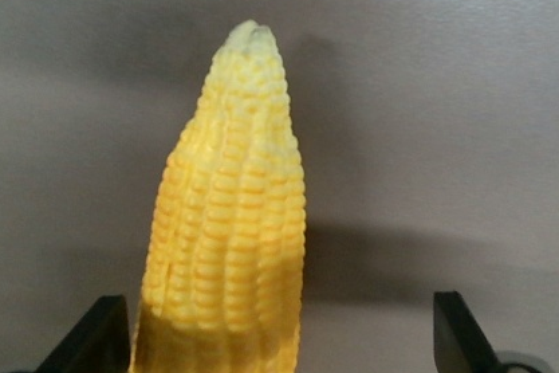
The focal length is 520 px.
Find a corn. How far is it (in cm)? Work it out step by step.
Pixel: (216, 336)
Endpoints: (154, 222), (303, 236)
Size in the image = √((303 - 154)² + (236 - 222)²) = 150 px
Real size ≈ 4.0 cm
Depth = focal length · real size / size in the image = 520 · 4.0 / 150 = 13.9 cm
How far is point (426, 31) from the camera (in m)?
0.15
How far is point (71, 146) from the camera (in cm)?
16.5
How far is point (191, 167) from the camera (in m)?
0.13
